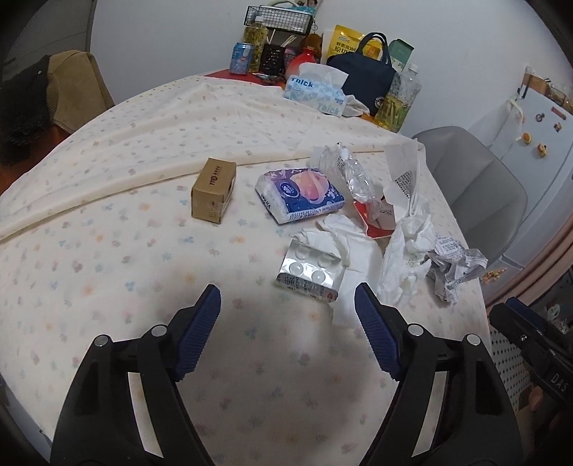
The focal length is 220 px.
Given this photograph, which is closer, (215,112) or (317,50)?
(215,112)

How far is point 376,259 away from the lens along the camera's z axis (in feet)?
0.55

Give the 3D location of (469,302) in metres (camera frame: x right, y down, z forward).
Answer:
(0.231, 0.091, 0.194)

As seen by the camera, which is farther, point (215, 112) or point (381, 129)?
point (381, 129)

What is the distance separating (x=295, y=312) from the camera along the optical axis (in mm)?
143

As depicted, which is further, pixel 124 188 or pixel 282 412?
pixel 124 188

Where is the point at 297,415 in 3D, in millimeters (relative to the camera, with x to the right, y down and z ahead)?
(6, 110, 96)

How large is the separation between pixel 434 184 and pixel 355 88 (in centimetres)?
39.1

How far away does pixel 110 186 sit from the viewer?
15.3 cm

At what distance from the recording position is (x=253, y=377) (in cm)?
10.7

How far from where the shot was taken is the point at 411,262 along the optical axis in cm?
15.8

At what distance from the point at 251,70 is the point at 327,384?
86.8cm

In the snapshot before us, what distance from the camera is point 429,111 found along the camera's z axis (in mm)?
807

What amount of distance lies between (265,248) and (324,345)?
0.09 m

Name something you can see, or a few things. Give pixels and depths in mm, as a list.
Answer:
- cardboard box (214, 195): 153 mm
- counter (107, 251): 126 mm

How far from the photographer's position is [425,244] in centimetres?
15.3

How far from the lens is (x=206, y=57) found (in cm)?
78.2

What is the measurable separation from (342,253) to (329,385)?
0.10 m
